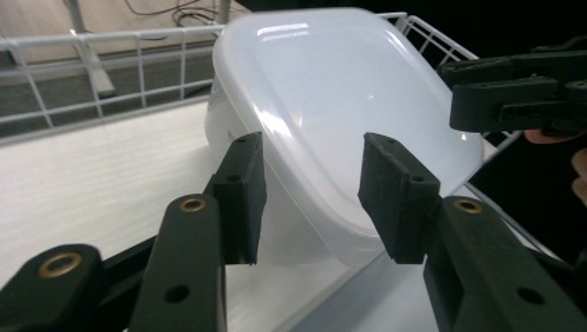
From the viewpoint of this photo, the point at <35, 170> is 35.0 cm away.
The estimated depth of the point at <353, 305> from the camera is 35.4 cm.
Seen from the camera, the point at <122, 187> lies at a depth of 37.0 cm.
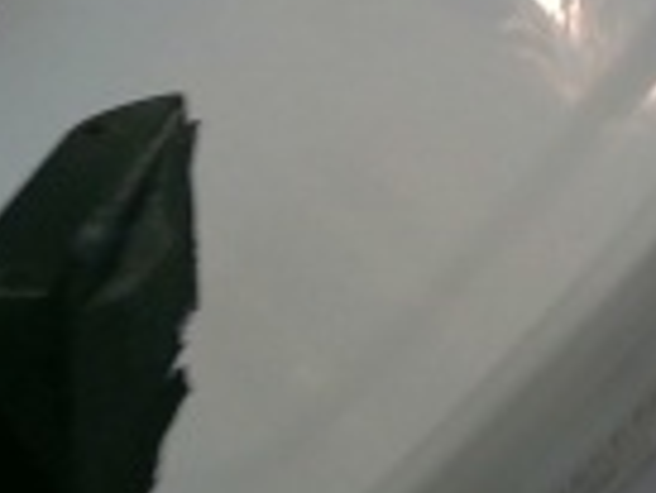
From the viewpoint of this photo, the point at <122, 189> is 8.5 cm away.
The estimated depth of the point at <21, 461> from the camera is 7.6 cm.
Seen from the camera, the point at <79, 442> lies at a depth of 7.6 cm.
